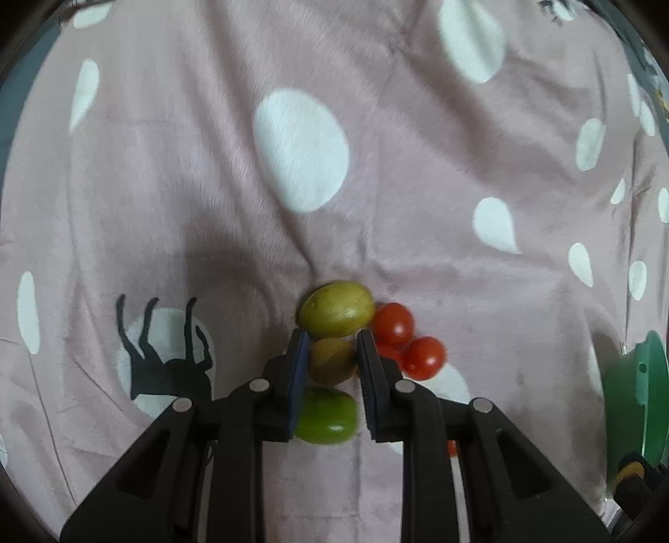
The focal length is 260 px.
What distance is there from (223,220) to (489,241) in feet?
0.690

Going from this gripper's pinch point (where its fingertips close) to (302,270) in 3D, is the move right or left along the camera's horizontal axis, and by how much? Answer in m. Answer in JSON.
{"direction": "left", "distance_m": 0.019}

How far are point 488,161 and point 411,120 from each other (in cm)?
8.0

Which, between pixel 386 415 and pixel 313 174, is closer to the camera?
pixel 386 415

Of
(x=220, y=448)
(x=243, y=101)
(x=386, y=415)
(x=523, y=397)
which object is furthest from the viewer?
(x=523, y=397)

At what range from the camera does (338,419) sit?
0.111 metres

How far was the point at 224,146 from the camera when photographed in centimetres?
11.8

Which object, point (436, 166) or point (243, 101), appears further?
point (436, 166)

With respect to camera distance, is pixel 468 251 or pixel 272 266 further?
pixel 468 251

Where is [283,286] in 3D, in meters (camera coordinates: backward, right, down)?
(-0.148, -0.030, 0.007)

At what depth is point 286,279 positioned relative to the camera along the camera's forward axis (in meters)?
0.150

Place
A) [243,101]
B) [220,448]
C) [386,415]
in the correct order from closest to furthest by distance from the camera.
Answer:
[220,448], [386,415], [243,101]

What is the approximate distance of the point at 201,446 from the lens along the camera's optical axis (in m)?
0.061

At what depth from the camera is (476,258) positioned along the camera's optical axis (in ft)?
0.559

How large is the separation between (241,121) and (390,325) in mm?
148

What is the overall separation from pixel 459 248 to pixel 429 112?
4.14 inches

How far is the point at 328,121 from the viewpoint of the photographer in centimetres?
13.4

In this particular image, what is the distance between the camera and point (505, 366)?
6.25 inches

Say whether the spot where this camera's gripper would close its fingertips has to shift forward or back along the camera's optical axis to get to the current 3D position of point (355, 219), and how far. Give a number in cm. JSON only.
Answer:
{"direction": "forward", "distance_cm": 2.1}

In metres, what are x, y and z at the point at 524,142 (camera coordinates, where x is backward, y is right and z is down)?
(-0.158, 0.168, -0.116)

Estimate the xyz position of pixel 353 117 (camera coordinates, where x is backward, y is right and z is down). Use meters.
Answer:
(-0.143, 0.012, -0.100)

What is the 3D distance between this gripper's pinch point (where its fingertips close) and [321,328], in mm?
15

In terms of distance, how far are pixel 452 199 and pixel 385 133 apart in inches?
3.13

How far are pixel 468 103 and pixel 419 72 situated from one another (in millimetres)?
44

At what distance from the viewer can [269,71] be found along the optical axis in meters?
0.109

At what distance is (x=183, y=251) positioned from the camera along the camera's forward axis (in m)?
0.121

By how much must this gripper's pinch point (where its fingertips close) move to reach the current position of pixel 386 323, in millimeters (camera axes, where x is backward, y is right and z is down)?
(-23, 32, -4)
